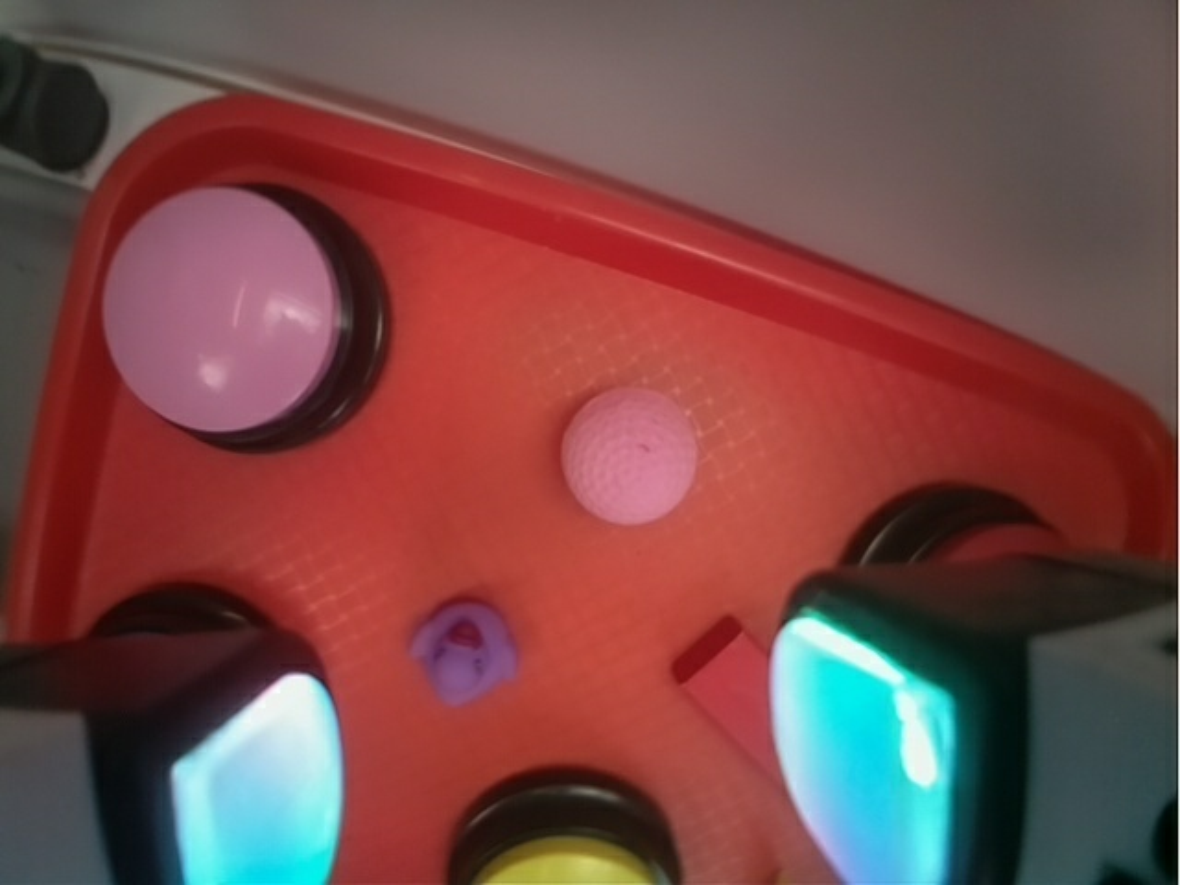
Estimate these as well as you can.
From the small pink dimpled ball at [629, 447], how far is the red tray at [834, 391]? Roughly 0.086 m
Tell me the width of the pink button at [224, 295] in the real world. Roughly 0.069 m
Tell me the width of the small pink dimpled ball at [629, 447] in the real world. Roughly 0.042 m
